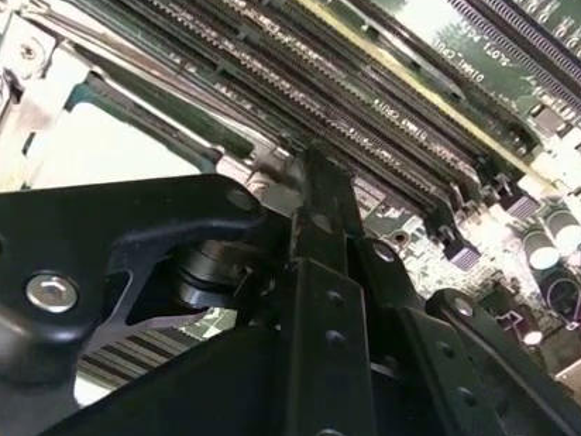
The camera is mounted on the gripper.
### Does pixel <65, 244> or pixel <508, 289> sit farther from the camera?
Pixel <508, 289>

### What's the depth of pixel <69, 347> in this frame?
Roughly 2.7 inches

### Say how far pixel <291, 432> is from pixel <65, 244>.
Roughly 1.6 inches

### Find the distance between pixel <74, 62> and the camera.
Roughly 5.5 inches

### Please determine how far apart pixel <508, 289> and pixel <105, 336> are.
Roughly 5.3 inches

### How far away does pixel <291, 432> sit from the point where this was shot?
Roughly 2.5 inches

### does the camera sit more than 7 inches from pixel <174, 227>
Nope

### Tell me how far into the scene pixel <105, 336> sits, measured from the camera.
Roughly 3.7 inches

